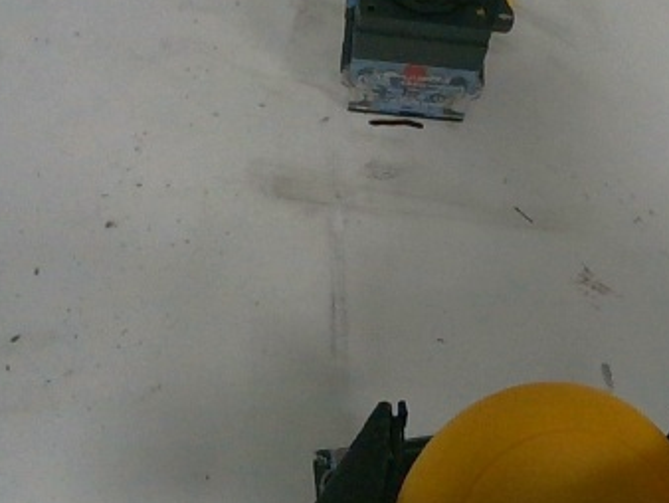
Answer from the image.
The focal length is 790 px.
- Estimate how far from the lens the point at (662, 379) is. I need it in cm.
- It's roughly 19.2 cm from the lens.
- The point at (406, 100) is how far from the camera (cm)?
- Approximately 21.0 cm.
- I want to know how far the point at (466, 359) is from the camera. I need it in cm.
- About 19.3 cm.
